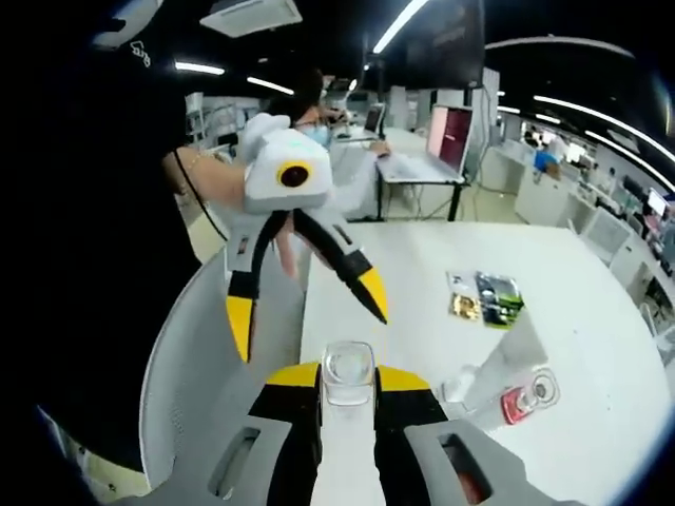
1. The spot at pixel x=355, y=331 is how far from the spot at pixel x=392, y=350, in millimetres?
About 71 millimetres.
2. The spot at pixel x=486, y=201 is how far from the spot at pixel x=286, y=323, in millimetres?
About 3301 millimetres.
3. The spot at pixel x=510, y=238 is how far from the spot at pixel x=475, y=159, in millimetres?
About 3629 millimetres.
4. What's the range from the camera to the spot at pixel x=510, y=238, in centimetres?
About 59.8 centimetres.
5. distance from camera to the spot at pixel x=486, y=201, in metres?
About 2.728 metres.
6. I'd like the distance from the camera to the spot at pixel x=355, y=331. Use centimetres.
About 36.5 centimetres.
